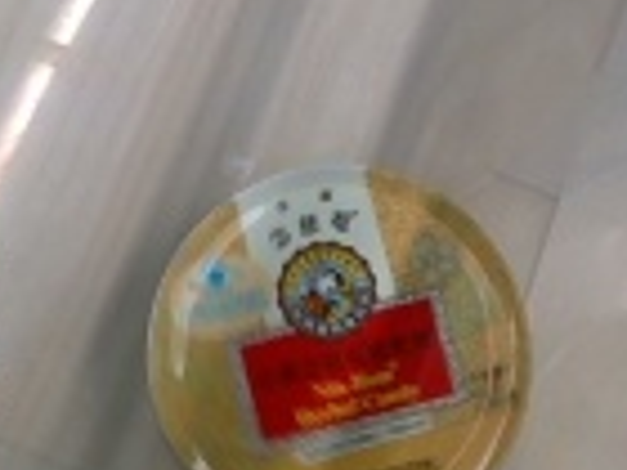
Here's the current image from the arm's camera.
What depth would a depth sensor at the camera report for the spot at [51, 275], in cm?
around 20.5 centimetres
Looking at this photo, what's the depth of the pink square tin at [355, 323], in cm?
I'd need a view that shows the pink square tin, and this one doesn't.
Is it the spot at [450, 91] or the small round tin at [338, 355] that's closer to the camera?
the small round tin at [338, 355]
